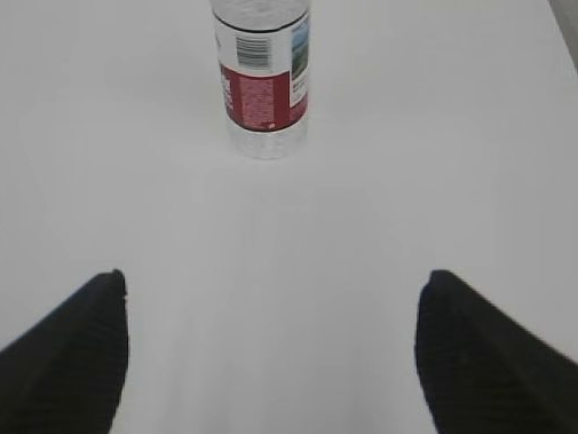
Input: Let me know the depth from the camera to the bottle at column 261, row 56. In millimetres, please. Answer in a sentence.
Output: The bottle at column 261, row 56 lies at roughly 350 mm from the camera.
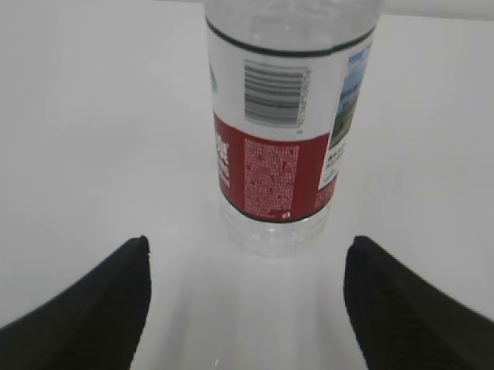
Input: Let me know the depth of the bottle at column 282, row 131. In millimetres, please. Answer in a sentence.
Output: The bottle at column 282, row 131 lies at roughly 142 mm from the camera.
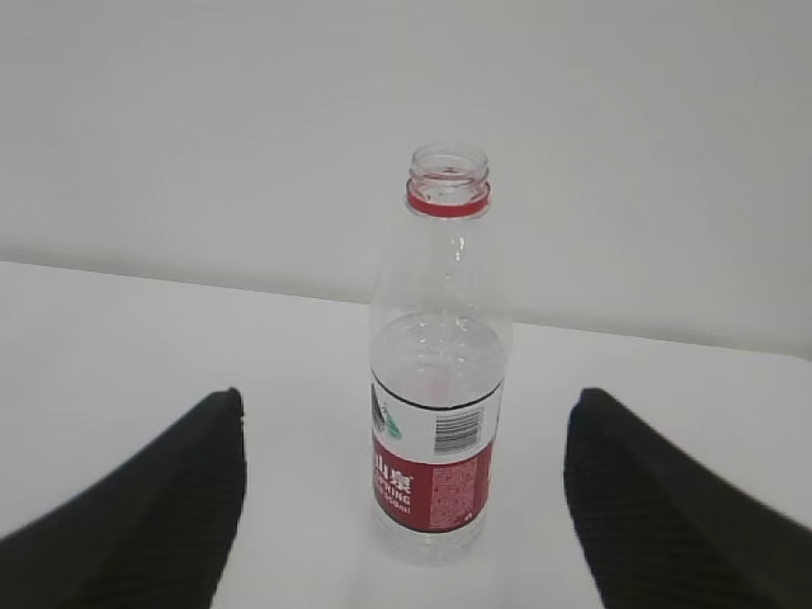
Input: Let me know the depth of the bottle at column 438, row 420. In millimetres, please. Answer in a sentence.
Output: The bottle at column 438, row 420 lies at roughly 268 mm from the camera.
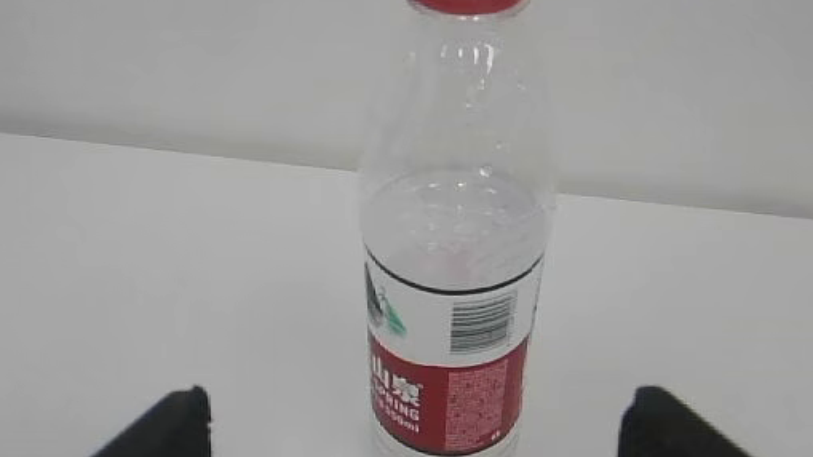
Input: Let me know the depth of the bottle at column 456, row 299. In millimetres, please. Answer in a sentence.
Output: The bottle at column 456, row 299 lies at roughly 247 mm from the camera.
